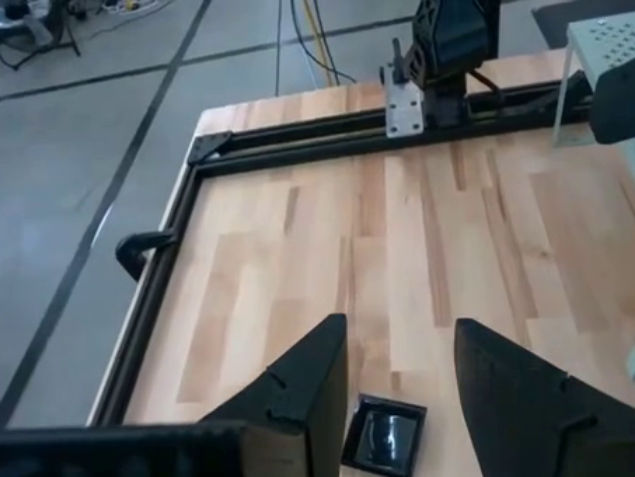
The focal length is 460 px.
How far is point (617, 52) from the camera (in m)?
0.418
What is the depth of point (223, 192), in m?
0.643
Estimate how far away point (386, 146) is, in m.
0.624
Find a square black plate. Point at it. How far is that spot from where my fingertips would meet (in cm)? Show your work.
Where the fingertips would meet: pixel (406, 336), depth: about 11.0 cm
Square black plate: pixel (380, 449), depth: about 38.0 cm
Forward = object depth - fingertip depth = 38.0 - 11.0 = 27.0 cm
Right of the fingertips: about 0.4 cm
Down from the fingertips: about 14.3 cm
Straight-line distance = sqrt(forward^2 + right^2 + down^2) = sqrt(27.0^2 + 0.4^2 + 14.3^2) = 30.6 cm
